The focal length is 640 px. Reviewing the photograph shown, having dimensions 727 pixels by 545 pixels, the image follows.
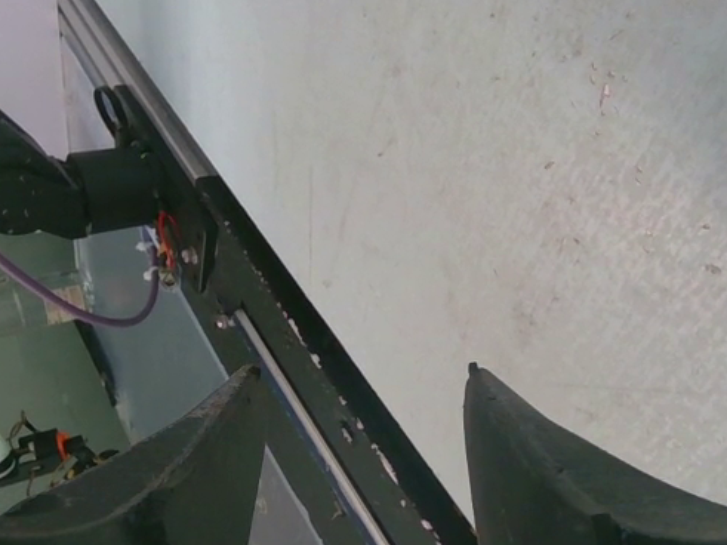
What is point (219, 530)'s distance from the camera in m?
0.10

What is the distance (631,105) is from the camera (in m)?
0.18

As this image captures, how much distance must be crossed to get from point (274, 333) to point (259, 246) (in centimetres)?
5.7

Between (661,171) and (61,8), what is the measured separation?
2.276ft

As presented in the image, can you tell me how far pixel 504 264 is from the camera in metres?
0.23

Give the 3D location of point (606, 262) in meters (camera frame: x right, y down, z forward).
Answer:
(0.075, -0.003, 0.196)

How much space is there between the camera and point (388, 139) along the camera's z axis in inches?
10.76

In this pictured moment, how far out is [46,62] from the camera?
72.6 centimetres

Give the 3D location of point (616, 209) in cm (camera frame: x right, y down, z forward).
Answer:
(7.5, -1.9, 19.0)

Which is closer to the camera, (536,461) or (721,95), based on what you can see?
(536,461)

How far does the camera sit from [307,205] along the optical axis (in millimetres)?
342

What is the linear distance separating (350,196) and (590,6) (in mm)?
148

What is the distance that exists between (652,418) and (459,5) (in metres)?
0.15

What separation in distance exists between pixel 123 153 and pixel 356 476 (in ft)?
1.00

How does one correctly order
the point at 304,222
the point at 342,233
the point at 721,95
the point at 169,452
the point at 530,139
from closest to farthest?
the point at 169,452
the point at 721,95
the point at 530,139
the point at 342,233
the point at 304,222

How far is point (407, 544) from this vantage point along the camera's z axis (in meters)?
0.33

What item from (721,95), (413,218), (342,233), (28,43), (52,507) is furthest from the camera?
(28,43)

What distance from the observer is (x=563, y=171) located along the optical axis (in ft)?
0.66

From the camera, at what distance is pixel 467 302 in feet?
0.83

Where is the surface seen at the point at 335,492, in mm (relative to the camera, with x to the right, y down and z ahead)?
(-17, 133, 379)

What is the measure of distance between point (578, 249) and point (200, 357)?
41.0cm

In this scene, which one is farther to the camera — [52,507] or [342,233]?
[342,233]

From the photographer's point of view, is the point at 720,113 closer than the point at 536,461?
No
